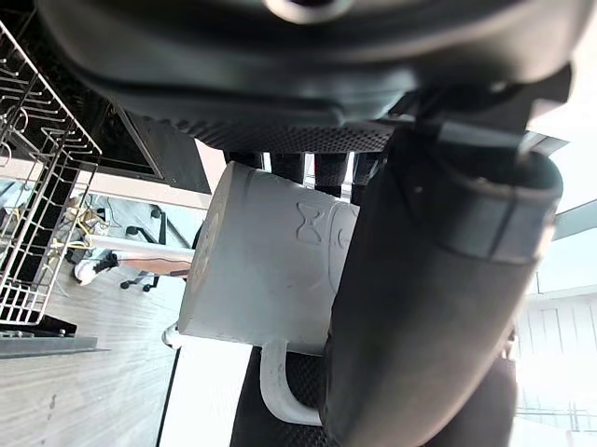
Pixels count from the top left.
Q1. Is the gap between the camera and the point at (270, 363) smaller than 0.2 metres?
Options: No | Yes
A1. Yes

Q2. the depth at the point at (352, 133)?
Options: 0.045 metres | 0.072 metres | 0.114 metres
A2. 0.072 metres

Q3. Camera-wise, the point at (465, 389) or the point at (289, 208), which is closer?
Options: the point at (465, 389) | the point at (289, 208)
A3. the point at (465, 389)

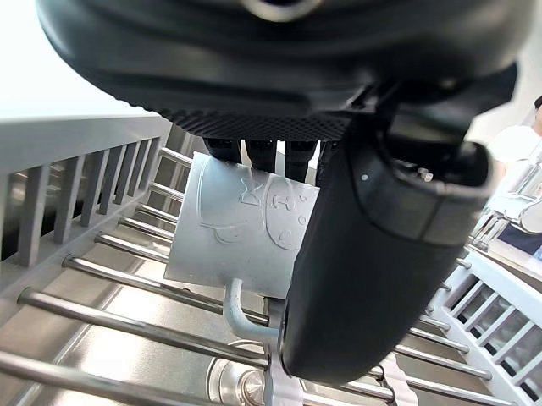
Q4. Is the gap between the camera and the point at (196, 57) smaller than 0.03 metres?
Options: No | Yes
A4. No

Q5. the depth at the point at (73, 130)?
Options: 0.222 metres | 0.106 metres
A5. 0.106 metres

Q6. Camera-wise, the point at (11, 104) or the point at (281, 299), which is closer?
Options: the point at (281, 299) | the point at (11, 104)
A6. the point at (11, 104)

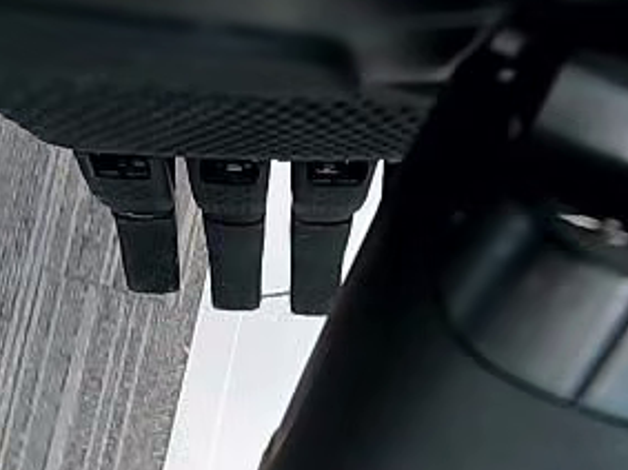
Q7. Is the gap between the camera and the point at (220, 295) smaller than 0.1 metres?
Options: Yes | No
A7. No

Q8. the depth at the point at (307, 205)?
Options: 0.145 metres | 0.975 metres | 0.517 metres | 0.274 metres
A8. 0.145 metres

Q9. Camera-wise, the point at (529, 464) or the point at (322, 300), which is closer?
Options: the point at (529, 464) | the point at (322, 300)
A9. the point at (529, 464)

